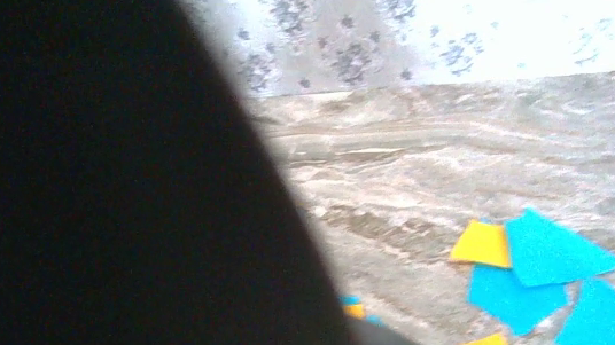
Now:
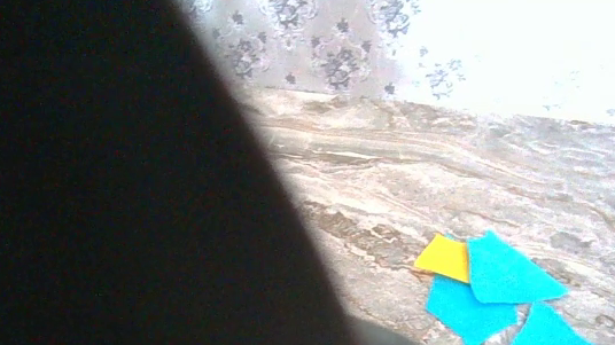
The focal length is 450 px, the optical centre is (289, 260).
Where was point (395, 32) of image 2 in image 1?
[401, 17]
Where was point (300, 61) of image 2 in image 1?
[310, 64]
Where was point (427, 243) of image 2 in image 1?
[462, 231]
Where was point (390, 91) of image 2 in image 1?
[407, 76]
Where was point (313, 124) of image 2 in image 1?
[332, 125]
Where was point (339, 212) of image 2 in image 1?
[367, 212]
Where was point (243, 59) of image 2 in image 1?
[255, 72]
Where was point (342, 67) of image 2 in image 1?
[354, 62]
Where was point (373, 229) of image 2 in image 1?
[404, 225]
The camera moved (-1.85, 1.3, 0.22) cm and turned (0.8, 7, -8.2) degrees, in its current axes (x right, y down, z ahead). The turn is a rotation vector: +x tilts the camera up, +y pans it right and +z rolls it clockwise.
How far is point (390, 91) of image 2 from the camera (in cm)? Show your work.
Match in image 1: (407, 76)
Lens distortion: small
Corrected for the turn = (407, 76) rotated by (-0.8, -7, 8.2) degrees = (373, 102)
Disparity in x = 373 − 390 = -17 px
Pixels from centre = 373 − 289 = 84 px
Depth = (focal length × move right − pixels from centre × move ahead) ÷ disparity = (450 × (-1.85) − 84 × 0.22) ÷ (-17) = (-832.5 − 18.48) ÷ (-17) = -850.98 ÷ (-17) = 50.1 cm
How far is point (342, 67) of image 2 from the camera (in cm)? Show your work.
Match in image 1: (354, 62)
Lens distortion: small
Corrected for the turn = (354, 62) rotated by (-0.8, -7, 8.2) degrees = (325, 79)
Disparity in x = 325 − 342 = -17 px
Pixels from centre = 325 − 289 = 36 px
Depth = (focal length × move right − pixels from centre × move ahead) ÷ disparity = (450 × (-1.85) − 36 × 0.22) ÷ (-17) = (-832.5 − 7.92) ÷ (-17) = -840.42 ÷ (-17) = 49.4 cm
